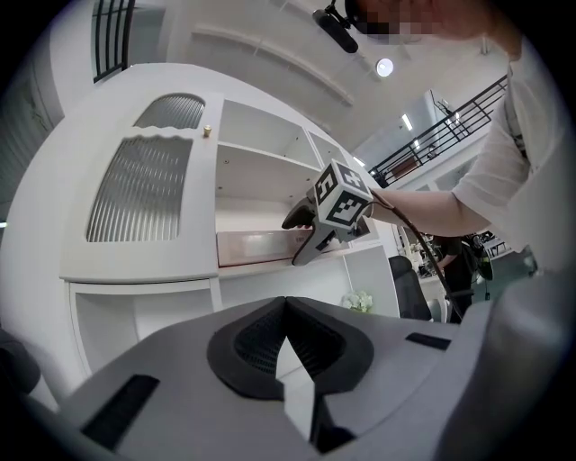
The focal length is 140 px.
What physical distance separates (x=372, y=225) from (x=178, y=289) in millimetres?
708

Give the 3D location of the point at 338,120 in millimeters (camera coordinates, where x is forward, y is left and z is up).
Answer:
(3616, -1695, 3679)

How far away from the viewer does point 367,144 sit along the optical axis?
12.598ft

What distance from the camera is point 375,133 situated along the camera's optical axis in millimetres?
3461

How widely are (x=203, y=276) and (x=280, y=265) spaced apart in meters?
0.139

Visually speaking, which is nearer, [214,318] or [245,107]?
[214,318]

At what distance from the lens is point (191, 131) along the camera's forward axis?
0.235 m

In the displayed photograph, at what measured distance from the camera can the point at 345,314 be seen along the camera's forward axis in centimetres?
7.3

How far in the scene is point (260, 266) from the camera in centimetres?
23.9

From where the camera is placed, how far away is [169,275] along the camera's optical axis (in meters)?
0.149

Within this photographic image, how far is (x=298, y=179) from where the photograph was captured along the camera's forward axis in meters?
0.496

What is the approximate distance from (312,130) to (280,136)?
944mm

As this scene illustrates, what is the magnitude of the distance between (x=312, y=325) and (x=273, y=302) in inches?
1.38

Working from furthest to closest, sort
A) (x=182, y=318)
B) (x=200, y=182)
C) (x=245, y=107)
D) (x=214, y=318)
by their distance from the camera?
(x=245, y=107) > (x=182, y=318) > (x=200, y=182) > (x=214, y=318)

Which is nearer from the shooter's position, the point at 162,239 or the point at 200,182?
the point at 162,239

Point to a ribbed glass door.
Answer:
(144, 189)

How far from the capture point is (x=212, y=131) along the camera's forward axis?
269mm

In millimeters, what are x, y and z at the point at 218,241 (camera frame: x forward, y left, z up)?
(204, 112, -18)
